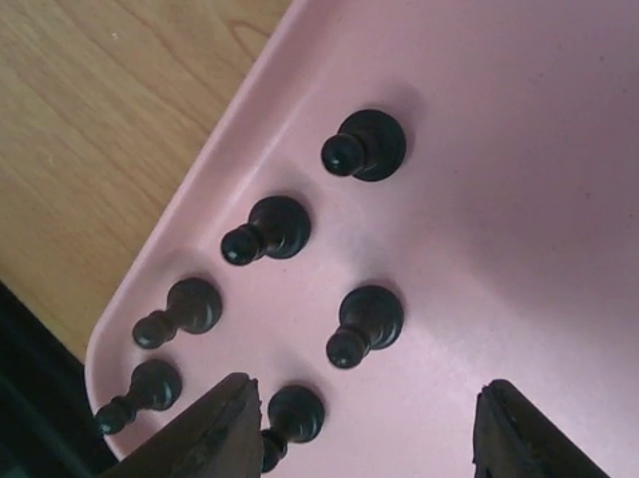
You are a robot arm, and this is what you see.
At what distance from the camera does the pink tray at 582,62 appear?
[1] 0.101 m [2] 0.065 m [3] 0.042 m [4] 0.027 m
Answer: [1] 0.101 m
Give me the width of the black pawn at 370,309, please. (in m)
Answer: 0.014 m.
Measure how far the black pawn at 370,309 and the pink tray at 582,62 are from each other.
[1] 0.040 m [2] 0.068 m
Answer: [2] 0.068 m
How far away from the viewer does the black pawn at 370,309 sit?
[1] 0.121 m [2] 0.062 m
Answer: [1] 0.121 m
